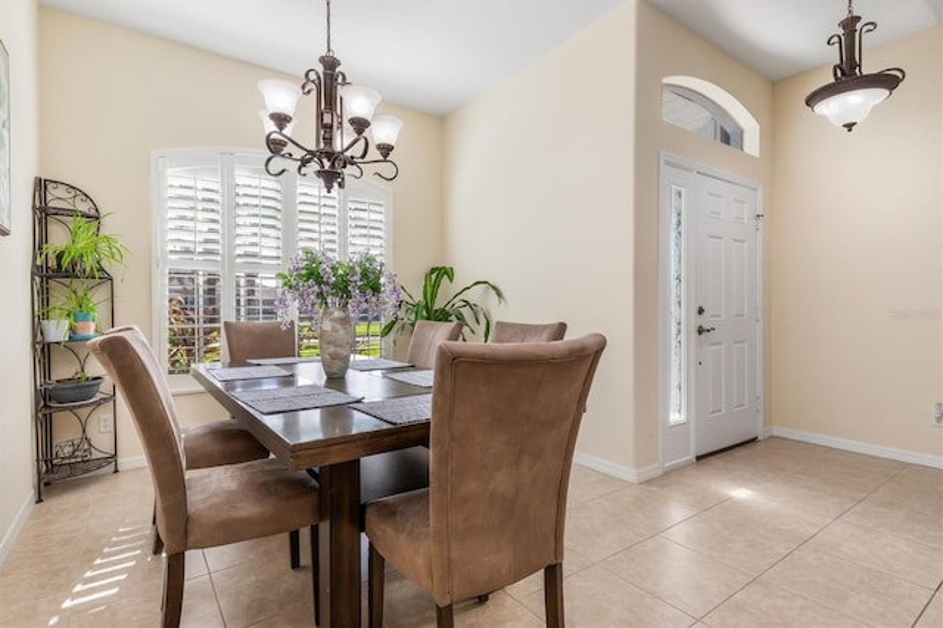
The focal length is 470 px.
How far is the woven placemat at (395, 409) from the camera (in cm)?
162.2
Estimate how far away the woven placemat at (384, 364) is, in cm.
277.3
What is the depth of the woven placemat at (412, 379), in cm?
232.5
